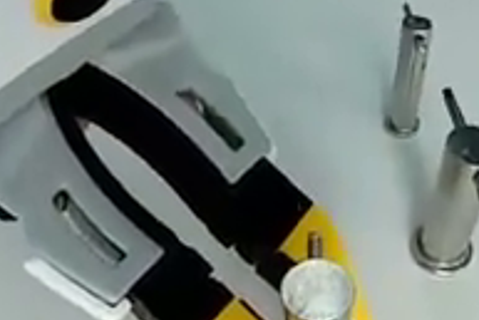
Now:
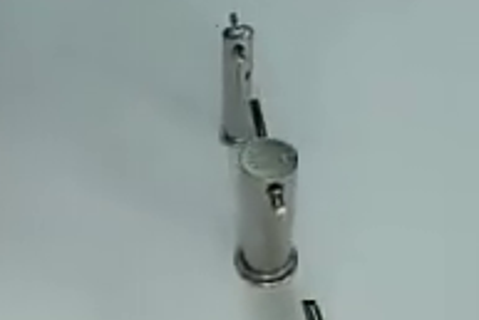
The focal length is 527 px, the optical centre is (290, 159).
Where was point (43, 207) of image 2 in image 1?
hidden
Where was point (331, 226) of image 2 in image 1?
out of view
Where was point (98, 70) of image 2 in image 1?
[245, 58]
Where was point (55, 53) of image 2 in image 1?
[196, 39]
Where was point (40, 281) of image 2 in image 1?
hidden
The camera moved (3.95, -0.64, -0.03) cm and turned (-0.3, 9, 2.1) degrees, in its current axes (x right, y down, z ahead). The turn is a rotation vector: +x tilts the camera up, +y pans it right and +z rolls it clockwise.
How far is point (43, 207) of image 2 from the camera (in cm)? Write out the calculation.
In image 1: hidden, so can't triangulate
Depth by eye ≈ 23.0 cm
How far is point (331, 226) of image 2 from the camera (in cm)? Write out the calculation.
In image 1: out of view, so can't triangulate
Depth by eye ≈ 23.5 cm
